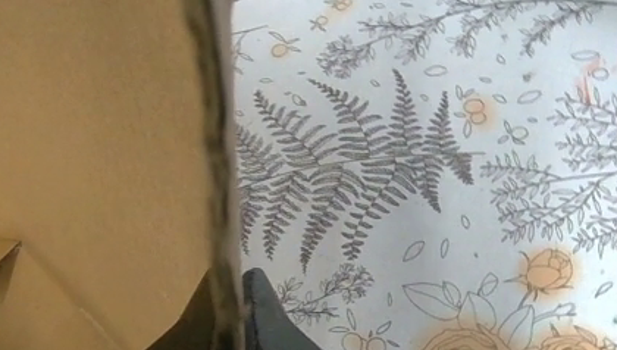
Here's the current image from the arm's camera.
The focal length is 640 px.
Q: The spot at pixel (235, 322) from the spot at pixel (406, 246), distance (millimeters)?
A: About 196 mm, straight-line.
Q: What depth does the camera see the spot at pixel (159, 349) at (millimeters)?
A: 93 mm or so.
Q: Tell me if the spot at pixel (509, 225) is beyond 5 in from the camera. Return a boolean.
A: True
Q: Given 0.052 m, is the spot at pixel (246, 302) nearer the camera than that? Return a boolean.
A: False
